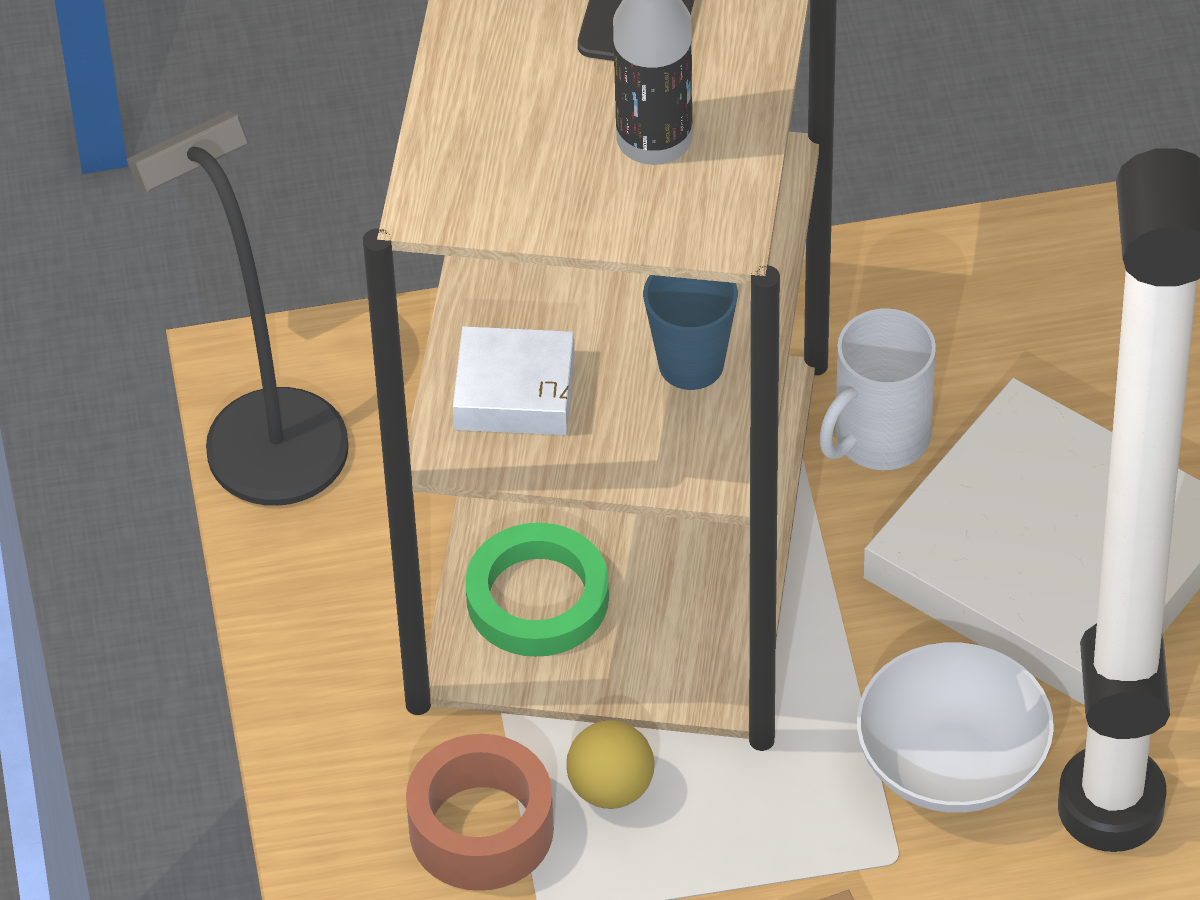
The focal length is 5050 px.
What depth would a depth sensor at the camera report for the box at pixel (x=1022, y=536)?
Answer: 3.93 meters.
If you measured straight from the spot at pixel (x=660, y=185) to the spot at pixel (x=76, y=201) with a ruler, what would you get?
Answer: 2.07 meters.
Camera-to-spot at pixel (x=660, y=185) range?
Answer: 3.47 meters.
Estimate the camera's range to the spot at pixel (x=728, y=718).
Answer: 3.87 meters.
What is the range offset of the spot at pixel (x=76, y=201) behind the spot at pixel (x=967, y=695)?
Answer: 1.57 meters.
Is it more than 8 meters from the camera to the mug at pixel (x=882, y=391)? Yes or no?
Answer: No.
